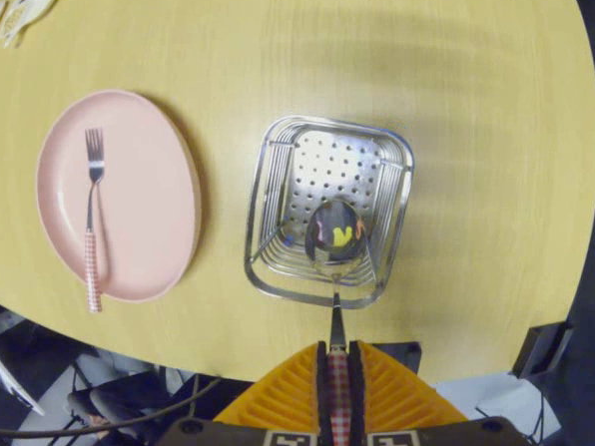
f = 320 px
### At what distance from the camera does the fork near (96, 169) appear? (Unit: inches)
10.5

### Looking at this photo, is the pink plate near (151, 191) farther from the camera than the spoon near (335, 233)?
Yes

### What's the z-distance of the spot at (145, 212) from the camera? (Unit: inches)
10.7

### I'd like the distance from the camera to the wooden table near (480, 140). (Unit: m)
0.223

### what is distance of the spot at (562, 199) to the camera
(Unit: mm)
222

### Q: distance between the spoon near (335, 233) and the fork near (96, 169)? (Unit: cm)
24.4

